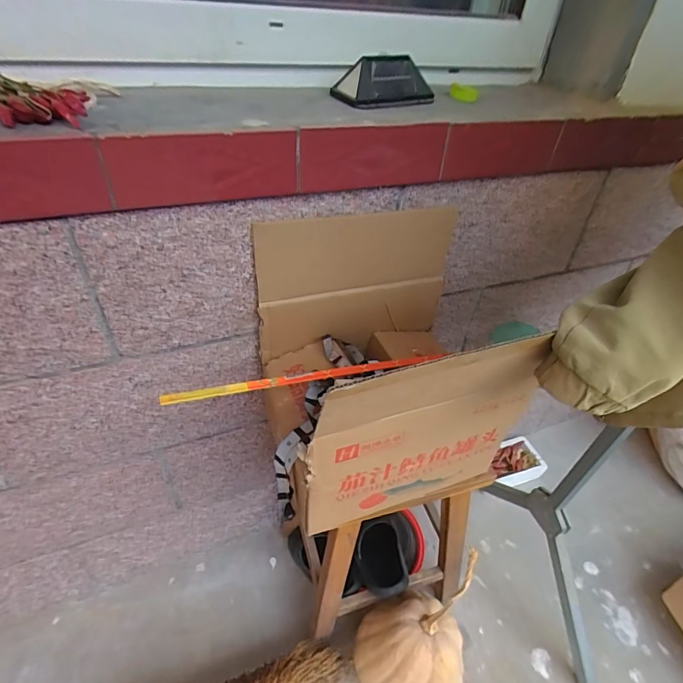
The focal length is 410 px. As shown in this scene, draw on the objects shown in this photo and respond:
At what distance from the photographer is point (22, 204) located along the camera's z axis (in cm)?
39.7

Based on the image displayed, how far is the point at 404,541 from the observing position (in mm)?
931

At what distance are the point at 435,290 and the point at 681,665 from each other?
927mm

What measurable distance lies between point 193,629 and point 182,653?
0.042 metres

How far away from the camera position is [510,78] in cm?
67.2

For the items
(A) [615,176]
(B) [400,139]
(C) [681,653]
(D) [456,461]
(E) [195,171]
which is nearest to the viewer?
(E) [195,171]

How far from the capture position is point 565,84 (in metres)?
0.635

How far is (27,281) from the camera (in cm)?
44.7

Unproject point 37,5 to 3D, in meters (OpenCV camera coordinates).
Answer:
(-0.418, -0.461, 0.565)

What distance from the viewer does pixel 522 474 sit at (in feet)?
3.630

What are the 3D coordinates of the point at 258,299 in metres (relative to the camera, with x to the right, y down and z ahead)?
(-0.115, -0.058, 0.569)

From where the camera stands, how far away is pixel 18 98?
39.1 centimetres

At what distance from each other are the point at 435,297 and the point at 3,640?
41.13 inches

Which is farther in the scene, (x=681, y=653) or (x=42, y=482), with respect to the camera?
(x=681, y=653)

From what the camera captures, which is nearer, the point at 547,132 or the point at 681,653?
the point at 547,132

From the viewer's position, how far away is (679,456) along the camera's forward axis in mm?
1099

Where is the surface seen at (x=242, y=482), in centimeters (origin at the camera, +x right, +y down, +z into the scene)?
(-19.9, 28.3, 82.8)

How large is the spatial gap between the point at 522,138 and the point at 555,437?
1009mm

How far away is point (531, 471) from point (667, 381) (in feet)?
2.786

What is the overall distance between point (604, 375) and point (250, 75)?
0.544 meters

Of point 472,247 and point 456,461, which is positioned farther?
point 472,247

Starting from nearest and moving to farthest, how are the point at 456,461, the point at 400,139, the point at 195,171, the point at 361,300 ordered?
the point at 195,171, the point at 400,139, the point at 456,461, the point at 361,300

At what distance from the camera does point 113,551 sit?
2.643ft
